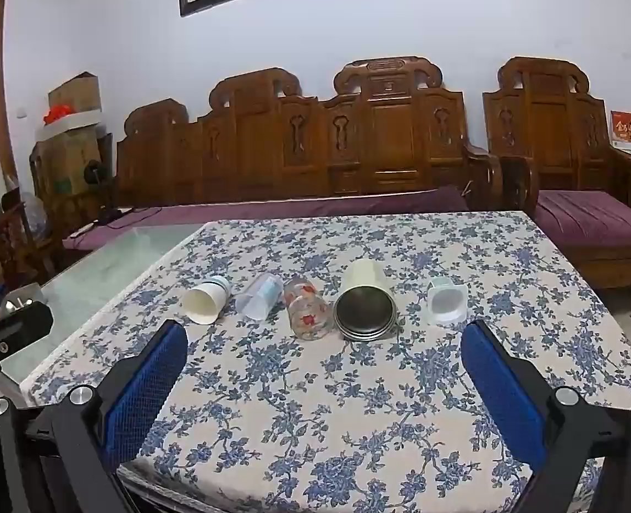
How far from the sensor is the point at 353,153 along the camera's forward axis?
154.7 centimetres

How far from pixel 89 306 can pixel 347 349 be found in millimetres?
595

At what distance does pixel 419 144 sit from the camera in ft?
4.77

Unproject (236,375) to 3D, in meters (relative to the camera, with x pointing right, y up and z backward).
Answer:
(-0.111, -0.167, -0.445)

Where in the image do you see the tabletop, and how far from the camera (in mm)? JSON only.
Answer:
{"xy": [326, 436], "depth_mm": 340}

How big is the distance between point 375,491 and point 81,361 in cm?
51.3

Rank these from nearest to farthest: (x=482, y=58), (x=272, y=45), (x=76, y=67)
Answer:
(x=482, y=58), (x=272, y=45), (x=76, y=67)

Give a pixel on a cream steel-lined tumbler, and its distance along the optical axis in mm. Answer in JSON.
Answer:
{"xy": [366, 303], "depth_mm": 500}

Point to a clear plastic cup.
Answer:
(261, 296)

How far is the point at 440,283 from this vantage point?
0.51 metres

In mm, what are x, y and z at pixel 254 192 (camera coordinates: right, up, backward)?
(-319, 330, -1716)

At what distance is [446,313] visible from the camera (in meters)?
0.48

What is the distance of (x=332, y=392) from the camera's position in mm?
400

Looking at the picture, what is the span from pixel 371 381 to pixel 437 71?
1452 millimetres

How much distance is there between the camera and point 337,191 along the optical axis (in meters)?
1.60

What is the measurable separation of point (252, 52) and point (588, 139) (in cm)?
179.3

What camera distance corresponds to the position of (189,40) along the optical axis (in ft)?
5.14

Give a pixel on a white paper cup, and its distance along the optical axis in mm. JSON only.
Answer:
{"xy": [206, 299], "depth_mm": 553}

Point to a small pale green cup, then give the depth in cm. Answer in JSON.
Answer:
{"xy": [446, 301], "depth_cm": 47.7}

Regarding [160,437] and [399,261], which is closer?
[160,437]

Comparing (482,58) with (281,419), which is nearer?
(281,419)

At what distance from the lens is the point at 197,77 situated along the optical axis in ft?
5.43
